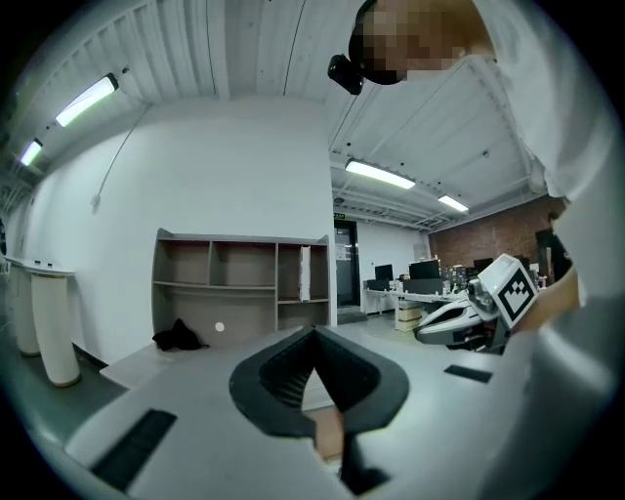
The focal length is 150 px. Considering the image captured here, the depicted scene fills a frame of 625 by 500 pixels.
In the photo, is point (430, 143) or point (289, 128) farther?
point (430, 143)

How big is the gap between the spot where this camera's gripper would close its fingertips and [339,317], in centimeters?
398.4

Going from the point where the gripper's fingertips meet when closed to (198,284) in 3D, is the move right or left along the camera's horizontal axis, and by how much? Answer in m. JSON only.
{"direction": "left", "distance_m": 0.563}

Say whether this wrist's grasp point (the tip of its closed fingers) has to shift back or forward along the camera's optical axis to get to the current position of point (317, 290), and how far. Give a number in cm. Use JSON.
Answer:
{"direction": "forward", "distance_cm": 69.9}

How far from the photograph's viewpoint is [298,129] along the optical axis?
1.03 metres

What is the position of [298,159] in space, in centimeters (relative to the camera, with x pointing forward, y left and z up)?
(96.9, 10.1, 67.6)

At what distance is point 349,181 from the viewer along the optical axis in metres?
2.45

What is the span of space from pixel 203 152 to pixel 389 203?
3.67 metres

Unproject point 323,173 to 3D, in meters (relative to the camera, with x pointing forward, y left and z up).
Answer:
(1.001, -0.085, 0.578)

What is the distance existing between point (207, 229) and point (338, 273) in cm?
368.5

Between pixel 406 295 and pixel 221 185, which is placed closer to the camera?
pixel 221 185

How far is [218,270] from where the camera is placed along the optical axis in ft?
2.21

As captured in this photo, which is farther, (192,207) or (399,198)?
(399,198)

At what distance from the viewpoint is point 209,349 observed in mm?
592

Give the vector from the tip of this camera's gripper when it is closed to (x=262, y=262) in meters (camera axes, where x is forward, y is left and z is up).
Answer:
(0.670, 0.281, -0.003)

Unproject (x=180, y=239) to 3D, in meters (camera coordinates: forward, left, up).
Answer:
(0.580, 0.649, 0.060)

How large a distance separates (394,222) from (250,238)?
15.335 feet

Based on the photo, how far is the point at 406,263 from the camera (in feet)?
15.02

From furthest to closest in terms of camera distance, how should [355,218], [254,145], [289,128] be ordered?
[355,218], [289,128], [254,145]

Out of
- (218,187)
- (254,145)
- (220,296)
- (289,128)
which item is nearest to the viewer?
(220,296)

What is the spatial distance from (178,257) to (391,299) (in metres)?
5.11

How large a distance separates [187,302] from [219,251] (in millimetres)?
338

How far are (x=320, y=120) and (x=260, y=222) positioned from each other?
3.919 ft

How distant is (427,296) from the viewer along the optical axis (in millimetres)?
1999

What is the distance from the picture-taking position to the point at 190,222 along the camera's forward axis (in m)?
0.71

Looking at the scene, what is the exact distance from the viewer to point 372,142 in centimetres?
176.6

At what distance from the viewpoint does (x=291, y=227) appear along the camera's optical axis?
86.8cm
